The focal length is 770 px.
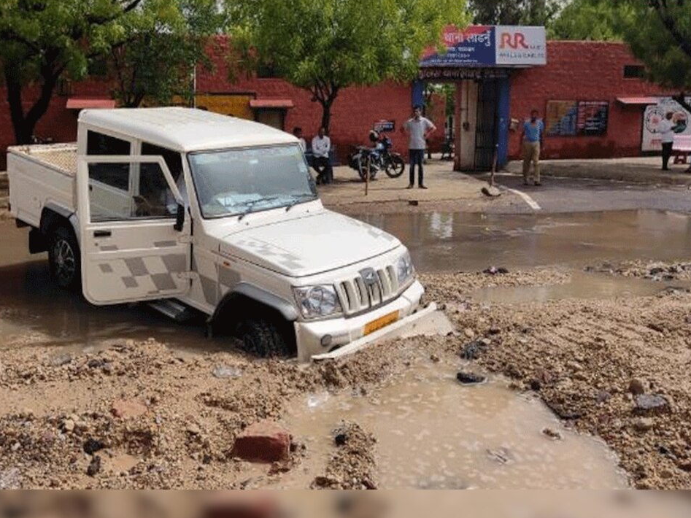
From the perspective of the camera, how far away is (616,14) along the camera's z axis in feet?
76.5

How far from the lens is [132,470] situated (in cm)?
451

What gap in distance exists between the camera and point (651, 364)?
19.5 feet

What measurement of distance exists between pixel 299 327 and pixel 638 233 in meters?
8.56

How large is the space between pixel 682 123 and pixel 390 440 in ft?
85.3

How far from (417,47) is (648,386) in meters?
13.8

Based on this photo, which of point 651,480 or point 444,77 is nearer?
point 651,480

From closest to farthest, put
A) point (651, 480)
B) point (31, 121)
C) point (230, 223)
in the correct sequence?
point (651, 480), point (230, 223), point (31, 121)

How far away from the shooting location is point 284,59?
17529mm

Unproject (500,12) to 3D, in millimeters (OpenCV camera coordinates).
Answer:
(7217, -11499, 35863)

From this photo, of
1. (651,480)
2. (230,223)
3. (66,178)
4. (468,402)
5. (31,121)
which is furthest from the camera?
(31,121)

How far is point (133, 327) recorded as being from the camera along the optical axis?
24.3ft

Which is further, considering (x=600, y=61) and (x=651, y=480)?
(x=600, y=61)

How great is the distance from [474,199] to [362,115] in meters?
8.80

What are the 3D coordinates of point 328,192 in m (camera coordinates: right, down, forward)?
(-0.38, -1.52, 17.53)

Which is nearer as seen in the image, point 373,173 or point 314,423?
point 314,423

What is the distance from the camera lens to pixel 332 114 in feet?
78.9

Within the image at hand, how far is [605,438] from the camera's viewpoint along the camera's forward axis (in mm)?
5078

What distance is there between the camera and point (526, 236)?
1244cm

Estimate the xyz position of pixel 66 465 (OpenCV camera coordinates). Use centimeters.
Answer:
(-164, 121, 453)

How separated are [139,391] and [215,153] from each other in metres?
2.47

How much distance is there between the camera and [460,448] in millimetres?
4978

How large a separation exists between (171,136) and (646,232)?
28.3 feet
